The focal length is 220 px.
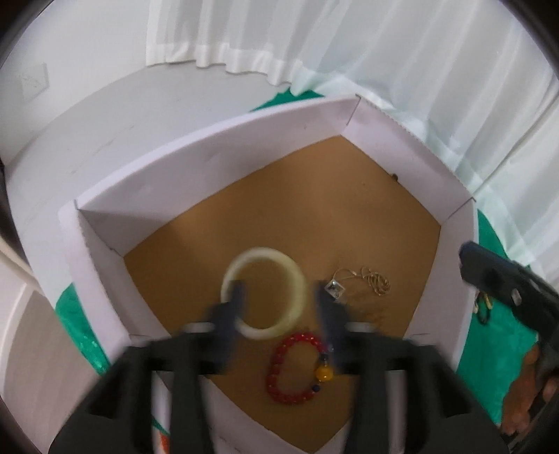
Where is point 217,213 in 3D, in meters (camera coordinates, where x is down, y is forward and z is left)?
(-0.021, 0.243, 0.070)

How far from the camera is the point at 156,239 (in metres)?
0.21

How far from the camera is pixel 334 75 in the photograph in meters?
0.45

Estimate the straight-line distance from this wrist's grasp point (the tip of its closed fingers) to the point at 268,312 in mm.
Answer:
82

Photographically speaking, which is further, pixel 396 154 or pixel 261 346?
pixel 396 154

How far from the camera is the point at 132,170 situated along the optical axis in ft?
0.44

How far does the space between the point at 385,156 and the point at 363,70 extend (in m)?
0.28

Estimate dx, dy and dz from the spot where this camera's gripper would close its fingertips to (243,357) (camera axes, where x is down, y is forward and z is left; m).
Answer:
(0.081, 0.040, 0.031)

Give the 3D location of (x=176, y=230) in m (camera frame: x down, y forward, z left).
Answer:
(-0.001, 0.219, 0.111)

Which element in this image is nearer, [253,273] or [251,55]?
[253,273]

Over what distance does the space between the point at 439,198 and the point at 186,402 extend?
450 millimetres

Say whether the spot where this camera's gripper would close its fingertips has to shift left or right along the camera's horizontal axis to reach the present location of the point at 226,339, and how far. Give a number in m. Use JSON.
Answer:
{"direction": "left", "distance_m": 0.020}

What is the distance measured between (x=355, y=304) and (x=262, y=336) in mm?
111

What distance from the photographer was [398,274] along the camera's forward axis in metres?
0.26

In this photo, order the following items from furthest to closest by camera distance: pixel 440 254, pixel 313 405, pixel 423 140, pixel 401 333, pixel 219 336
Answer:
pixel 423 140 > pixel 440 254 > pixel 401 333 > pixel 313 405 > pixel 219 336

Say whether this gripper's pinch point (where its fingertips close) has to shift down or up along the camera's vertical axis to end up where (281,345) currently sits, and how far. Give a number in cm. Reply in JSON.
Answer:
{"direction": "down", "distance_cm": 7.3}

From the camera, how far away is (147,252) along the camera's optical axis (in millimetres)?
198

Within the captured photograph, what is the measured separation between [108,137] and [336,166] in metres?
0.43

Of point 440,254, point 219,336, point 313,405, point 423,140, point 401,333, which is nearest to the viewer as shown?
point 219,336

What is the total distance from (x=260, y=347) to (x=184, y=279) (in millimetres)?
98

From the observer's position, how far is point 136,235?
188 millimetres

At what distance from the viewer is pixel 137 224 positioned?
0.585ft

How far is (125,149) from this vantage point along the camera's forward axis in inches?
10.77

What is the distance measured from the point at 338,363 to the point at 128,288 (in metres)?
0.17

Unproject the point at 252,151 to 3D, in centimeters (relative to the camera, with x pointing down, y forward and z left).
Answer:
(-9.7, 24.7, 3.0)

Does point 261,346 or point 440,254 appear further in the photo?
point 440,254

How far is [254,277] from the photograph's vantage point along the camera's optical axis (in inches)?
8.45
